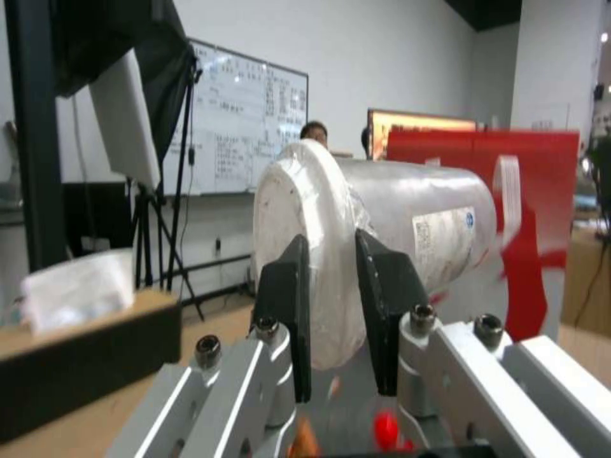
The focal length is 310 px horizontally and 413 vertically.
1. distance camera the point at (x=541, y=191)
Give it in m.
0.47
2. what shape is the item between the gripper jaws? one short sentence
It's roughly a cylinder.
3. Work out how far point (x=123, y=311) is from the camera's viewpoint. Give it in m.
0.46
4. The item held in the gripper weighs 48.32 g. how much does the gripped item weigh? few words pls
48.32 g
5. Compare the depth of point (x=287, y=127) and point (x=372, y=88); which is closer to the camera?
point (x=287, y=127)
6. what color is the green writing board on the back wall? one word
White
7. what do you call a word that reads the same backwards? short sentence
It's called a palindrome.
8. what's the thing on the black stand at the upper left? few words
a studio softbox light
